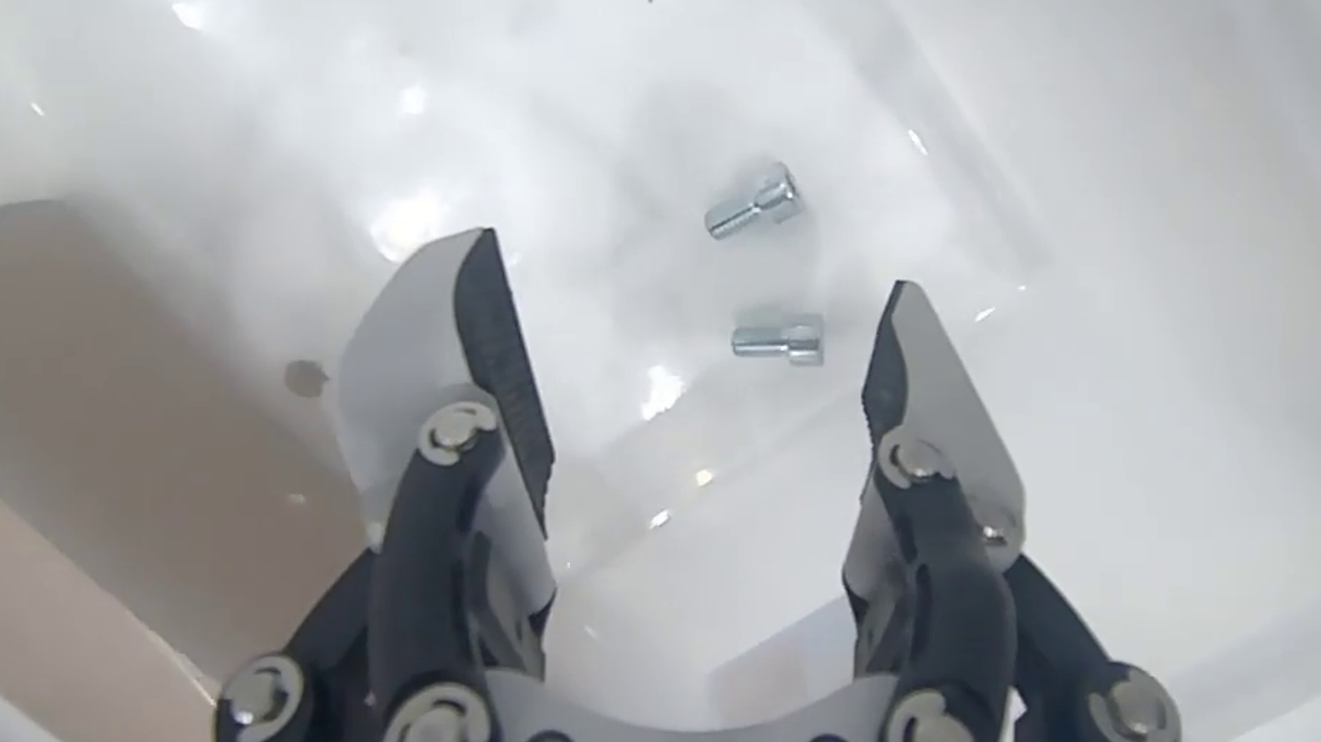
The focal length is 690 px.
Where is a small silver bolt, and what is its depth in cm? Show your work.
Location: (771, 197)
Opposite edges: (714, 237), (794, 183)
Span in pixels = sqrt((794 - 714)^2 + (237 - 183)^2) = 97 px
Actual span ≈ 2.2 cm
Depth = focal length * actual span / span in pixels = 690 * 2.2 / 97 = 15.6 cm
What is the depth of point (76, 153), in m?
0.165
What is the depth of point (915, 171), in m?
0.158
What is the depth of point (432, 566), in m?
0.076
